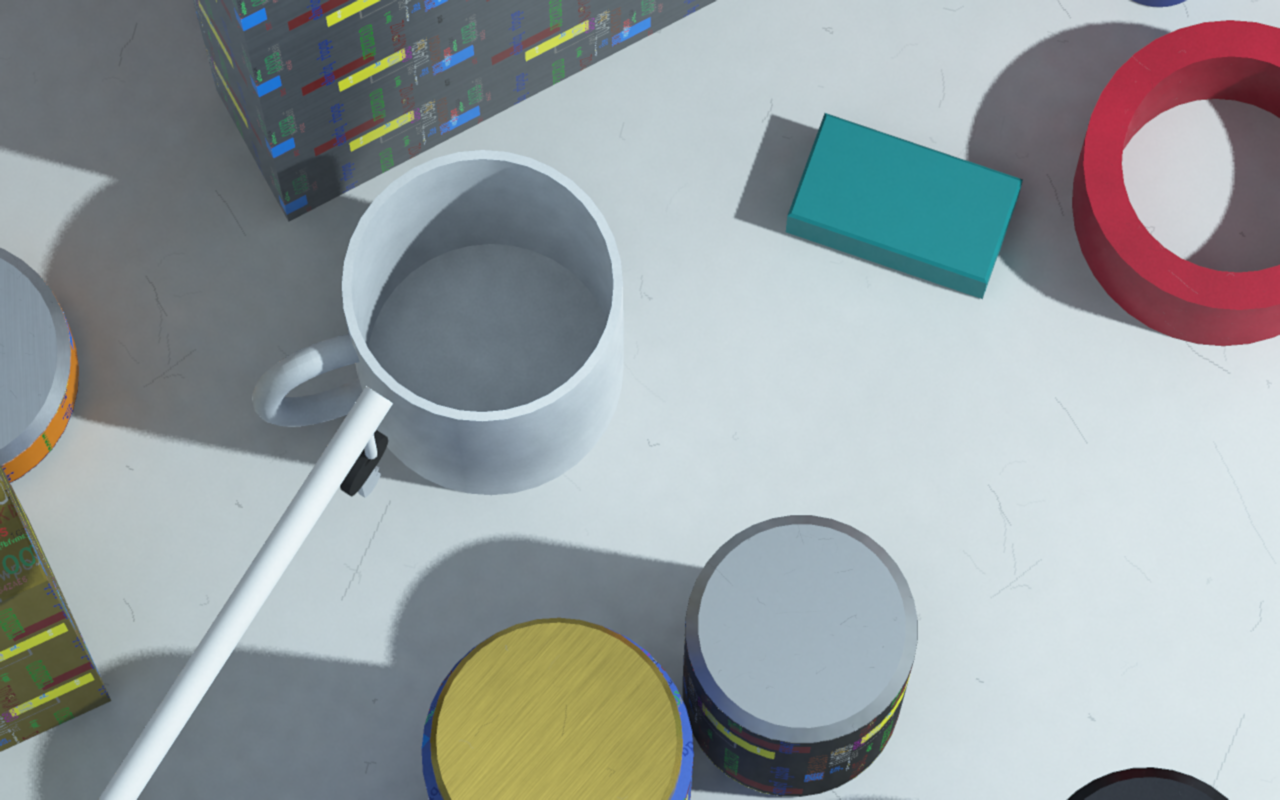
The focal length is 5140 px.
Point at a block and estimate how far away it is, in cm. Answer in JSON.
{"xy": [903, 205], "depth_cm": 175.4}
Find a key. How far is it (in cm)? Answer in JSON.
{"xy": [365, 470], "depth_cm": 152.4}
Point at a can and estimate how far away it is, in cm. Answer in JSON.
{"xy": [797, 654], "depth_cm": 162.6}
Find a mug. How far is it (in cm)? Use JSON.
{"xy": [474, 325], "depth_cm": 176.2}
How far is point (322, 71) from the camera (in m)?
1.64
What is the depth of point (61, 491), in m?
1.75
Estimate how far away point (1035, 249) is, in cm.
177.3
